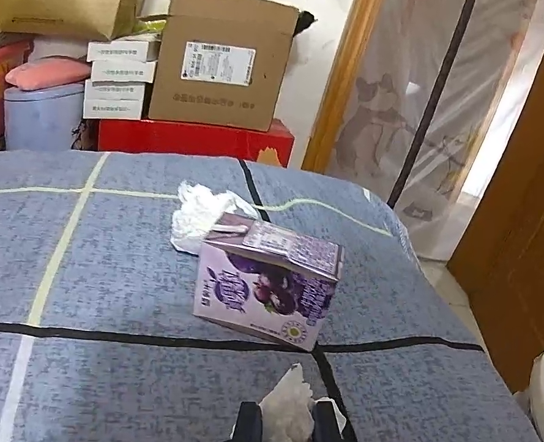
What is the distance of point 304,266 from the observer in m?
0.178

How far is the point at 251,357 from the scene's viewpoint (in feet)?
0.596

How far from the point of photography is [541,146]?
1.082 metres

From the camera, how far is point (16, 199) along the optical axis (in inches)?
10.63

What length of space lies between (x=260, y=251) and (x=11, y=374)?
13.6 cm

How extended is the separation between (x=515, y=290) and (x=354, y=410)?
45.76 inches

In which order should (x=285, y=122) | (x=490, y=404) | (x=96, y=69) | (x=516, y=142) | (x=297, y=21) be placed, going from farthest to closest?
(x=516, y=142), (x=285, y=122), (x=297, y=21), (x=96, y=69), (x=490, y=404)

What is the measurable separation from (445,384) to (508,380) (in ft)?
3.324

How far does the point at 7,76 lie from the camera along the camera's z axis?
1.985 feet

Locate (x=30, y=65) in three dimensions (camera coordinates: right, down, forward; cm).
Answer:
(-48.8, -35.7, 61.6)

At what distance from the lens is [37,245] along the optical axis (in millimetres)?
224

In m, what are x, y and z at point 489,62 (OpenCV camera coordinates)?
(0.760, -0.633, 1.127)

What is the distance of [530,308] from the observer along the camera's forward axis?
92.8 centimetres

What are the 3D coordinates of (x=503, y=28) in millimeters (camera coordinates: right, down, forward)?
(804, -770, 1061)

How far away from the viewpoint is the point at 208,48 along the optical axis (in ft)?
2.124

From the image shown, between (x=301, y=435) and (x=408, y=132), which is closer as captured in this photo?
(x=301, y=435)

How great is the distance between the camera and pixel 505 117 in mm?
1240

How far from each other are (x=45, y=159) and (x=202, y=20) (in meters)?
0.415

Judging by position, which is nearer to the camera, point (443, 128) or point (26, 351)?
point (26, 351)

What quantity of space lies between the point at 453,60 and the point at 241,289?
1.291 meters

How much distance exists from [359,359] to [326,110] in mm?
792

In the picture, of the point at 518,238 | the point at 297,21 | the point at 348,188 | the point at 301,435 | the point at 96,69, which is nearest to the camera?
the point at 301,435

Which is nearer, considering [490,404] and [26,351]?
[26,351]
